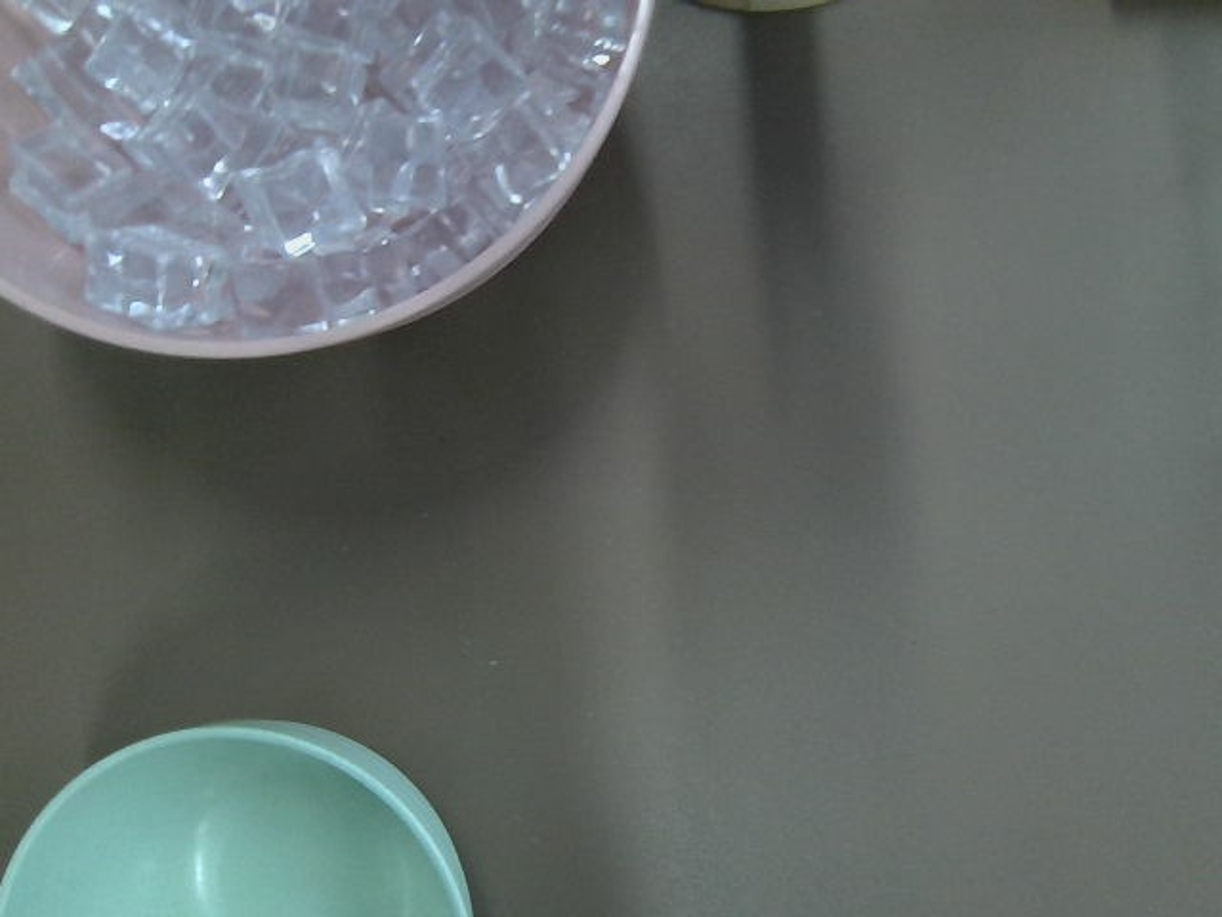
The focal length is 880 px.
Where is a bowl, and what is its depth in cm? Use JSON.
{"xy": [235, 820], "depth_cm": 30.2}
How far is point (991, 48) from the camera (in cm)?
29.4
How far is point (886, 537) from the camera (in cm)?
29.6
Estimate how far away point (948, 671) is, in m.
0.296
